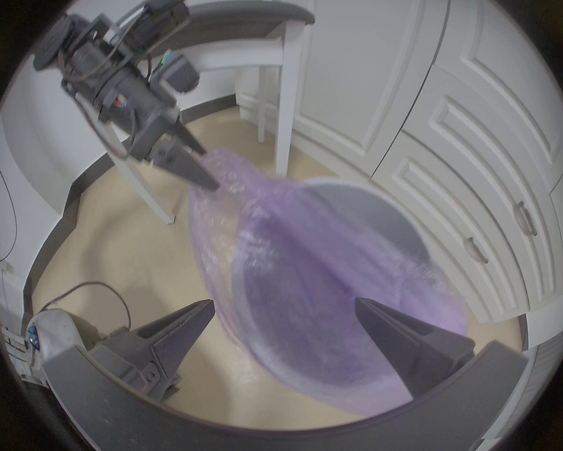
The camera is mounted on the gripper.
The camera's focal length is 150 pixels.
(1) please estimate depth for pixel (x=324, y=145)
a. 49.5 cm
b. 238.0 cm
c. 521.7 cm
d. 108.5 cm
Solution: a
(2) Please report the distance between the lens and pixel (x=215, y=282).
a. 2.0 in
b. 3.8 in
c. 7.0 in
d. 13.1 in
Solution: d
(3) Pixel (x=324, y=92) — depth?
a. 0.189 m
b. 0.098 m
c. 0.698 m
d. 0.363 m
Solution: d
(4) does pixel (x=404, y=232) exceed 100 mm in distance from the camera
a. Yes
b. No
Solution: a
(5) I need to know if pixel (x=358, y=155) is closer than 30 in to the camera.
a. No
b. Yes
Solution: b
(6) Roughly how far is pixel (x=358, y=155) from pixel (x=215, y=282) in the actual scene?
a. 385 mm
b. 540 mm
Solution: b
